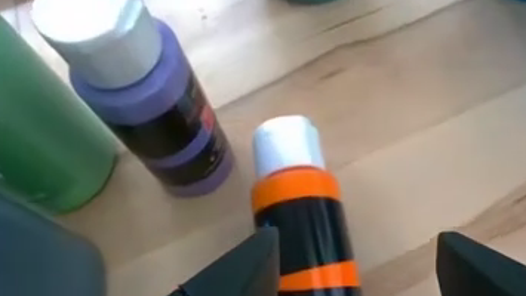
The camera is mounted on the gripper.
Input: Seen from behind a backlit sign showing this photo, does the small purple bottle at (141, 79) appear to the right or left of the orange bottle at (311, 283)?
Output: Right.
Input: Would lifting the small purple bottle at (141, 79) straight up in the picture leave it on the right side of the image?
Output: No.
